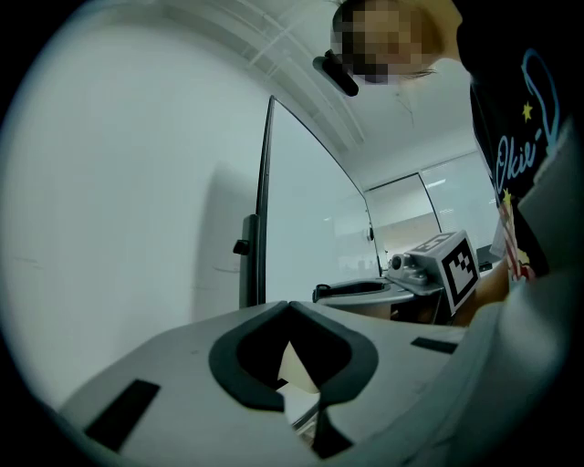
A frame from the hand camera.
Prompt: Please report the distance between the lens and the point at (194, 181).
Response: 16.8 inches

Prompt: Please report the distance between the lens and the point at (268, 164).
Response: 11.6 inches

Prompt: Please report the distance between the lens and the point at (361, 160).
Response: 85.2 inches

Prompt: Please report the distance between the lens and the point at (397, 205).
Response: 82.2 inches

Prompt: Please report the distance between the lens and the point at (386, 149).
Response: 73.5 inches

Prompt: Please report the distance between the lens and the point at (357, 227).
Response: 28.7 inches

